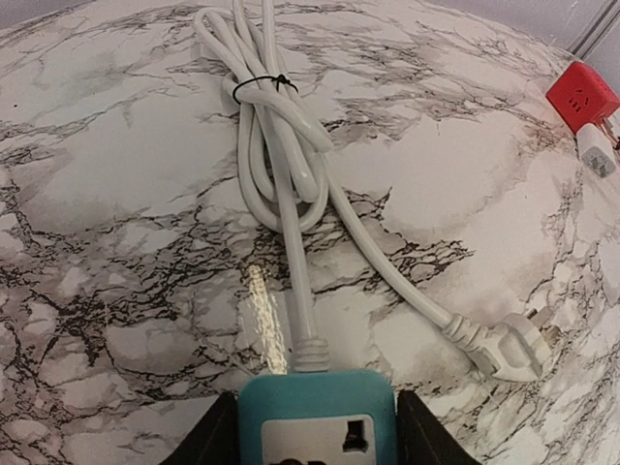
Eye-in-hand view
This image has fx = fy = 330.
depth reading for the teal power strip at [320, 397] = 89 mm
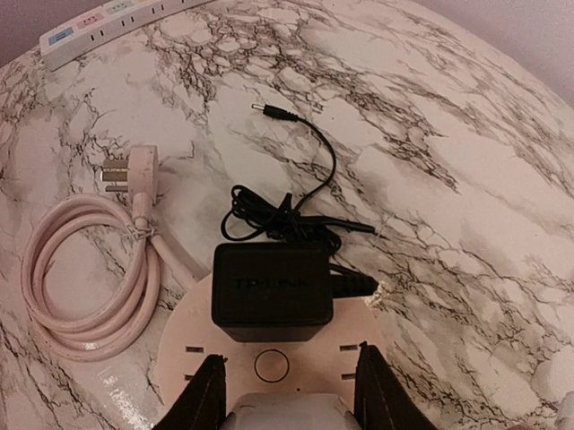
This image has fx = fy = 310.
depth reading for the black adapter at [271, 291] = 87 mm
